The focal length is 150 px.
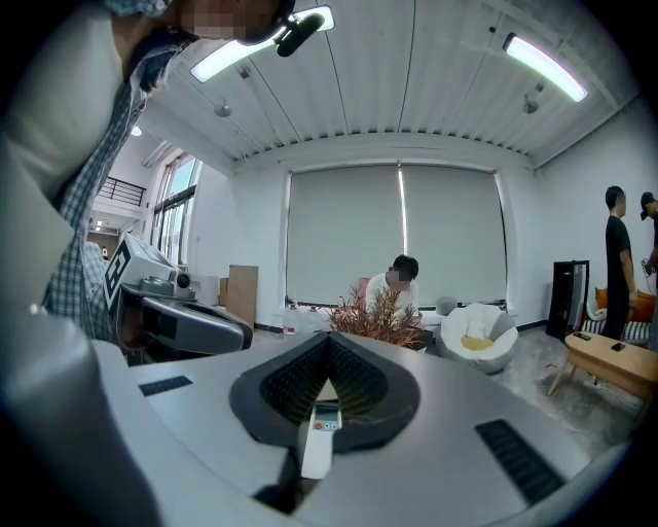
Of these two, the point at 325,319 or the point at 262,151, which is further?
the point at 262,151

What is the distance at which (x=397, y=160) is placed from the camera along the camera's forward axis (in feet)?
6.586

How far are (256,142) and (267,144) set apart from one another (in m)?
0.189

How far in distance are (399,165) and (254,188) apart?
94.54 inches

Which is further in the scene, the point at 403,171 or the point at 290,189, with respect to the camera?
the point at 290,189

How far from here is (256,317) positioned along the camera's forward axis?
223.3 cm

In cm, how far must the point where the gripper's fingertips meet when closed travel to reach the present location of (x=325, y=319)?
185.2

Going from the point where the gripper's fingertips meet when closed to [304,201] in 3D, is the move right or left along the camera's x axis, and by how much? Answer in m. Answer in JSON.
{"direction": "left", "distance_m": 0.388}

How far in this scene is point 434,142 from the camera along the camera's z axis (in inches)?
66.62

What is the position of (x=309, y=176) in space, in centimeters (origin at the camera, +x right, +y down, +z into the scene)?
(-32.5, -135.4, 238.6)

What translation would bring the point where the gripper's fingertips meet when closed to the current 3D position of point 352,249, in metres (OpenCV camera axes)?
(0.322, -0.181, 2.063)

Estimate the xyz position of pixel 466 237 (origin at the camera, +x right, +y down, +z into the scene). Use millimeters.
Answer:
(1950, -306, 1799)

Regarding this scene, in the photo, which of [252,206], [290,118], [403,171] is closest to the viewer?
[290,118]

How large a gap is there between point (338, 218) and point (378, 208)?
59.8 centimetres

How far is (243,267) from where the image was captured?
2.314 metres

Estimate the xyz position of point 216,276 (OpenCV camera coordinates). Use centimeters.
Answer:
(-202.4, 31.6, 242.1)

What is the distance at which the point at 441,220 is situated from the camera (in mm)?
1901

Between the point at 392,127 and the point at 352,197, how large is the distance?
46.84 inches

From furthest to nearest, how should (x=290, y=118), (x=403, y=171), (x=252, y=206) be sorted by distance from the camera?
1. (x=252, y=206)
2. (x=403, y=171)
3. (x=290, y=118)

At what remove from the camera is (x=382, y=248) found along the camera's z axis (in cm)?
208.1

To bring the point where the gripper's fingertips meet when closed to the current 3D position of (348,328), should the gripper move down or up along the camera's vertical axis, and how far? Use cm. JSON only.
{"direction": "down", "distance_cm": 10.4}

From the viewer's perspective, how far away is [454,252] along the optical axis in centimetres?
184.0

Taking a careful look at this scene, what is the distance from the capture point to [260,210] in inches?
92.75

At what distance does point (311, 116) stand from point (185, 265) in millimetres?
3745

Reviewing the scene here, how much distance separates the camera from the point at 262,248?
2.294m

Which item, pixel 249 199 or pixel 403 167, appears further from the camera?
pixel 249 199

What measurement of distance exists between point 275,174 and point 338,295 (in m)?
2.206
